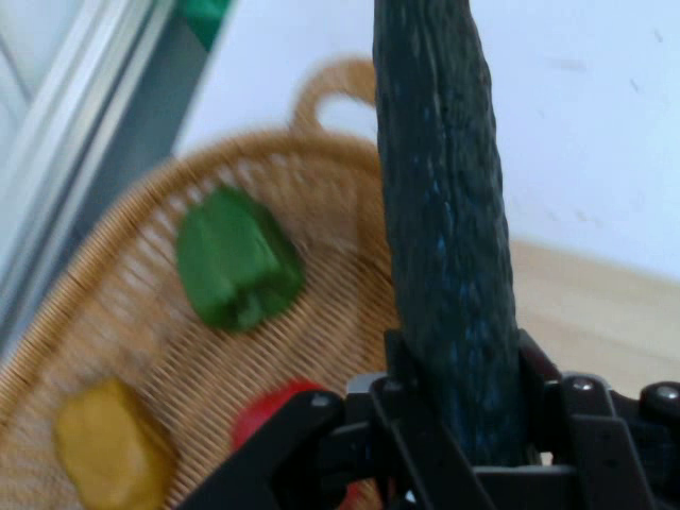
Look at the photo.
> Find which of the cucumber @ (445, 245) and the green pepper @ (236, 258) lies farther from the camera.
That's the green pepper.
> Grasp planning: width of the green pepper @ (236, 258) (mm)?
Maybe 73 mm.
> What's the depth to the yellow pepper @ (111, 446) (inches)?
About 14.9 in.
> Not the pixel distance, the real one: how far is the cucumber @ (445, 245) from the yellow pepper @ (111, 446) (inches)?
12.0 in or so.
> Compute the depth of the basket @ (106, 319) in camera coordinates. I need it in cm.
43.0 cm, roughly.
